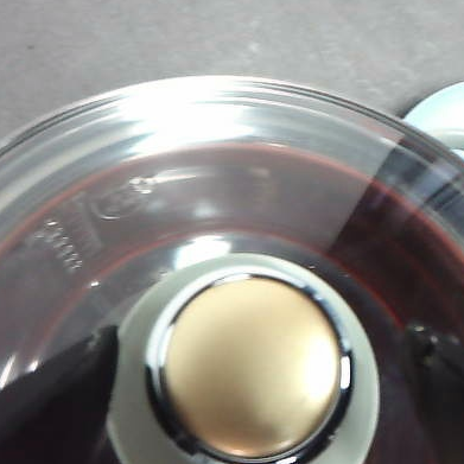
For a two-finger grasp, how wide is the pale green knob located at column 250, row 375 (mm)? ~38 millimetres
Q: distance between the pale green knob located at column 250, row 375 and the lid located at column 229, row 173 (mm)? ~120 millimetres
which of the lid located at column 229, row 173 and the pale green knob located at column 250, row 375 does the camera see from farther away the lid
